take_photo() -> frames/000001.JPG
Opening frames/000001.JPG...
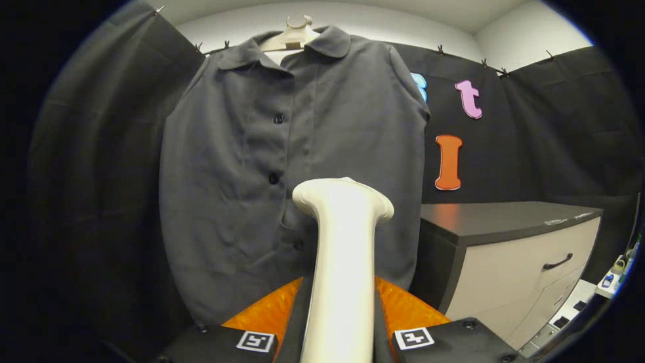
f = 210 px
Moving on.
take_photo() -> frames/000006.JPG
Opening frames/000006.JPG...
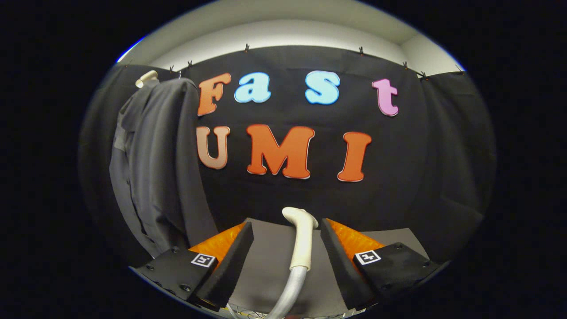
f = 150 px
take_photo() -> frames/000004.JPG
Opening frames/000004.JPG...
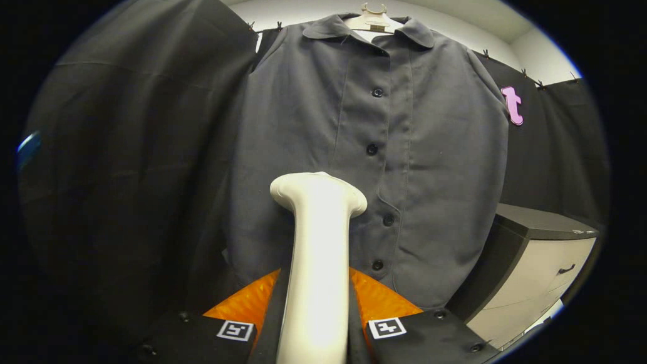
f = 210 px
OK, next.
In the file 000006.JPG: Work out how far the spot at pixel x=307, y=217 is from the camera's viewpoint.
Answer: 13.7 inches.
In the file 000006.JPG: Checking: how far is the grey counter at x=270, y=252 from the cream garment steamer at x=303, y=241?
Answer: 4.2 inches.
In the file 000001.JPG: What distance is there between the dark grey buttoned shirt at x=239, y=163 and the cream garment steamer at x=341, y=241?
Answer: 9.9 inches.
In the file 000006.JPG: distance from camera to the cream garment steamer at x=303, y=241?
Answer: 9.4 inches.
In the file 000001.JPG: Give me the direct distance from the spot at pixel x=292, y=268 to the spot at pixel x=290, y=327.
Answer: 9.3 inches.
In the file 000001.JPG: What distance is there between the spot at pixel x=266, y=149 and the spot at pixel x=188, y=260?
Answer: 9.8 inches.
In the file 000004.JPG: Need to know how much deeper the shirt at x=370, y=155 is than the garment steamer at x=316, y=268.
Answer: 7.3 inches.
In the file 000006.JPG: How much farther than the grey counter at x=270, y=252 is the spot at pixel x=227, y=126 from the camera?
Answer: 24.6 inches.
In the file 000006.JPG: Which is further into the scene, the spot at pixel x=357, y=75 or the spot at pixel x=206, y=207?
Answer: The spot at pixel x=357, y=75.
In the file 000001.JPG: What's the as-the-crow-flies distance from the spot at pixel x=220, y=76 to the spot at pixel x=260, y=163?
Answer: 9.0 inches.
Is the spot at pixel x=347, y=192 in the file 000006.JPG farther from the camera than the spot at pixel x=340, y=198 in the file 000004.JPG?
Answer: Yes.
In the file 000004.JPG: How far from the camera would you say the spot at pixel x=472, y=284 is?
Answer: 9.3 inches.
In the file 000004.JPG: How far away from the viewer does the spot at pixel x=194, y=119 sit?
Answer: 28.9 inches.
